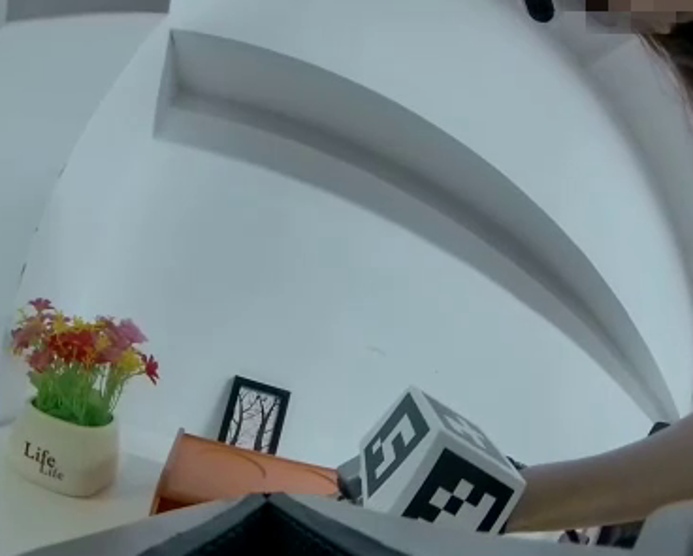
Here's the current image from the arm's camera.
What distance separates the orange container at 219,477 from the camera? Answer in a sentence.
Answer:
The picture puts the orange container at 219,477 at a depth of 21.3 cm.
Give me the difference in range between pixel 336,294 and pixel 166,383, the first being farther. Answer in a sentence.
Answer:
From the viewpoint, pixel 336,294 is farther than pixel 166,383 by approximately 18.2 cm.
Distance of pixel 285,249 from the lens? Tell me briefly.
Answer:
The camera sees pixel 285,249 at a depth of 57.0 cm.
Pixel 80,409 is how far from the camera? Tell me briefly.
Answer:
Pixel 80,409 lies at roughly 17.5 cm from the camera.
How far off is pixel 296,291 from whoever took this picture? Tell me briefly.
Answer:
Measured from the camera, pixel 296,291 is 56.1 cm away.
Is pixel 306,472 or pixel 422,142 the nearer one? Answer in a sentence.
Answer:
Of pixel 306,472 and pixel 422,142, nearest the camera position is pixel 306,472.
